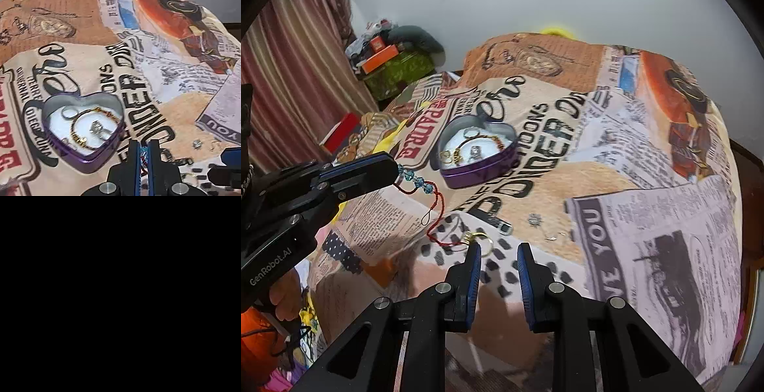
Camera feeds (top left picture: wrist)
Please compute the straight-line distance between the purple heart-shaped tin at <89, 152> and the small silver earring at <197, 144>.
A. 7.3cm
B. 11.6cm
B.

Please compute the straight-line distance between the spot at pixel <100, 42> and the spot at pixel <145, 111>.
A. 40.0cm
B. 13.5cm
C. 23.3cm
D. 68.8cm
C.

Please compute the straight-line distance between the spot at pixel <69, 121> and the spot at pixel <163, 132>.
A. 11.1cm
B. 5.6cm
A.

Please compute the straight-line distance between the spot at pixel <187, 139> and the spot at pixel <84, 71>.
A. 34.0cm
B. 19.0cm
B.

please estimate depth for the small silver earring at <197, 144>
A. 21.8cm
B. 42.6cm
A.

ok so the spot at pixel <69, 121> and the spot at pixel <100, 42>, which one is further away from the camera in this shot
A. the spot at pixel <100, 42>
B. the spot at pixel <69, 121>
A.

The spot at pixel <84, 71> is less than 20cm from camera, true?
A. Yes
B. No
B.

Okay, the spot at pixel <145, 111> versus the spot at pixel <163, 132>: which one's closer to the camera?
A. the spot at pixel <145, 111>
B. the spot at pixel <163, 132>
B.

